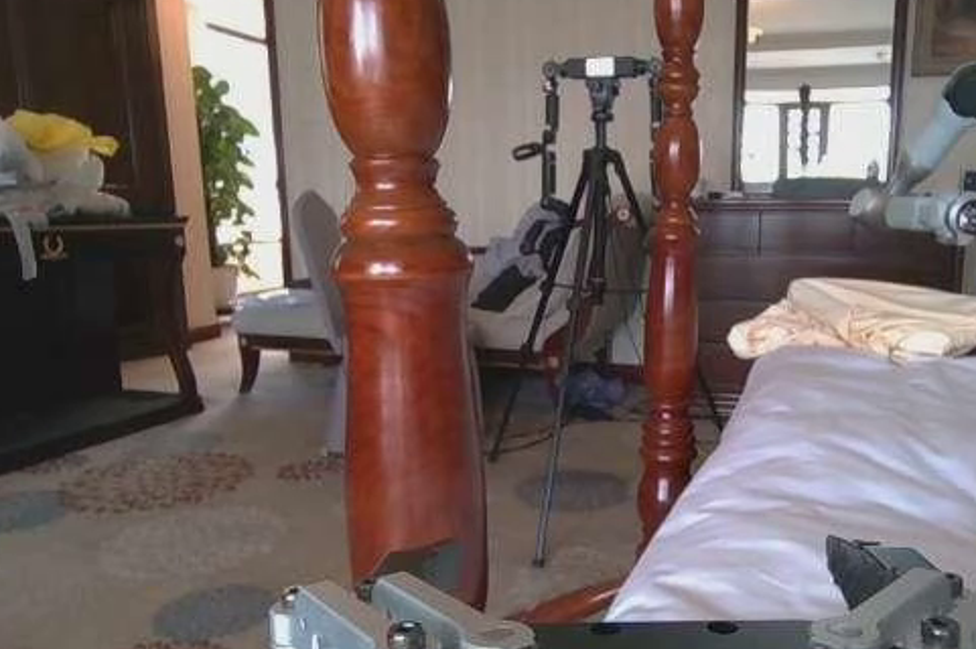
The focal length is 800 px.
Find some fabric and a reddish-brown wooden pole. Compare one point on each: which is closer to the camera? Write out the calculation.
Fabric: pixel (847, 313), depth ≈ 138.7 cm
Reddish-brown wooden pole: pixel (386, 53), depth ≈ 46.4 cm
Depths: 46.4 < 138.7
Answer: reddish-brown wooden pole
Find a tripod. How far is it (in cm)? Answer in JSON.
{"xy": [589, 205], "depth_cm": 221.2}
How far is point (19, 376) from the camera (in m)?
2.920
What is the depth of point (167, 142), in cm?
445.3
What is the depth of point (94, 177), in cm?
292.9
